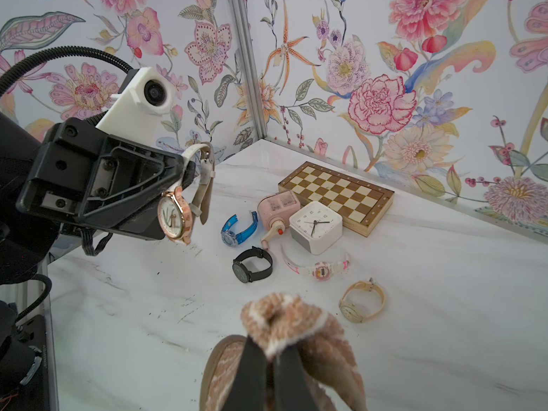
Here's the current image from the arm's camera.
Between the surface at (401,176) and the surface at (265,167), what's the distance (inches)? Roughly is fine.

15 in

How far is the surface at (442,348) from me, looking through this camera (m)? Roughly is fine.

0.33 m

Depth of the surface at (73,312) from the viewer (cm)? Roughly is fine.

46 cm

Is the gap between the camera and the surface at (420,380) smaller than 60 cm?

yes

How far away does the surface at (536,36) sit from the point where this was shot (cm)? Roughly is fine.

34 cm

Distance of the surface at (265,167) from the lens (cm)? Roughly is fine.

73 cm

